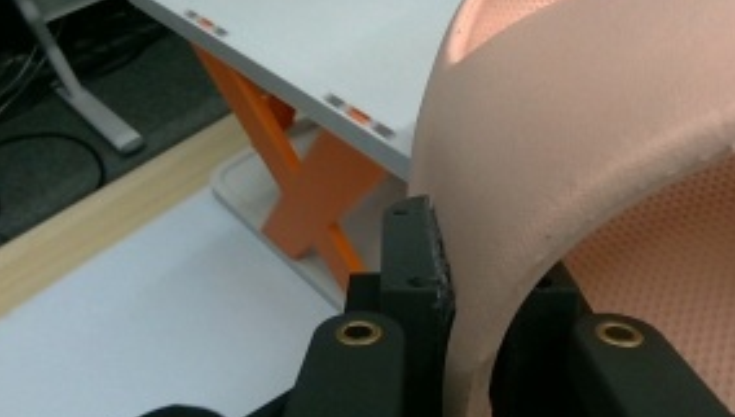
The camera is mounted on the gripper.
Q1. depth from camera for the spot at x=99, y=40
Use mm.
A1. The depth is 2041 millimeters.

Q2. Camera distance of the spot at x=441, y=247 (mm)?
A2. Estimated at 89 millimeters.

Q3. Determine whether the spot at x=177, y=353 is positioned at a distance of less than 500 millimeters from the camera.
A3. Yes

